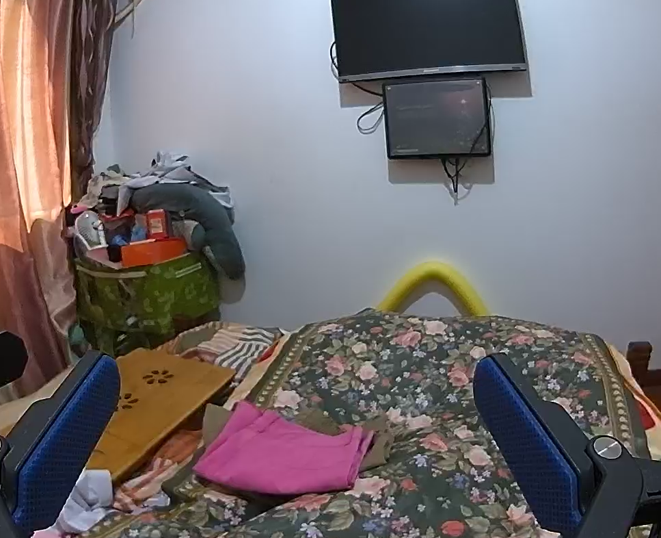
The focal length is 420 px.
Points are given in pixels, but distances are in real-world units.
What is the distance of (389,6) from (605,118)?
0.943 meters

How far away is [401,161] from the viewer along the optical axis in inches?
64.01

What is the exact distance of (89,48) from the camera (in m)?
1.752

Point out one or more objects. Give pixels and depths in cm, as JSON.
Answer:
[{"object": "olive-brown garment", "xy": [379, 439], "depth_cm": 62.8}, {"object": "grey stuffed toy", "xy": [197, 213], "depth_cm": 178.7}, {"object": "green fabric bin", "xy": [145, 297], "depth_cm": 163.8}]

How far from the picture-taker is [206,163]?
1.932m

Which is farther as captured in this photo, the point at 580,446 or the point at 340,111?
the point at 340,111

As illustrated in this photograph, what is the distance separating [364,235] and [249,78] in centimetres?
87.7

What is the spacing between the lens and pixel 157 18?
1.832 metres

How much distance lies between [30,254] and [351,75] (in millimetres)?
1562

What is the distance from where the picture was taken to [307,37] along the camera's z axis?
160.9 cm

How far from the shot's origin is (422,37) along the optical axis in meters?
1.388

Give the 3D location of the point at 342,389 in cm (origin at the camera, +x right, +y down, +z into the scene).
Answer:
(2.6, 24.8, 84.8)

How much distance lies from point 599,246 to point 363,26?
126.2 centimetres

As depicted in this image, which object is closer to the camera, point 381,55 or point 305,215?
point 381,55

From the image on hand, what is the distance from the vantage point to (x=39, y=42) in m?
1.520

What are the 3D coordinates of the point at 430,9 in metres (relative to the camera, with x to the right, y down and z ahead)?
(0.400, -0.962, 1.347)

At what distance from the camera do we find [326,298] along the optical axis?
1.884 meters

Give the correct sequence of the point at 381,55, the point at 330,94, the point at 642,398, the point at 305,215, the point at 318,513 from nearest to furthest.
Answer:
1. the point at 318,513
2. the point at 642,398
3. the point at 381,55
4. the point at 330,94
5. the point at 305,215
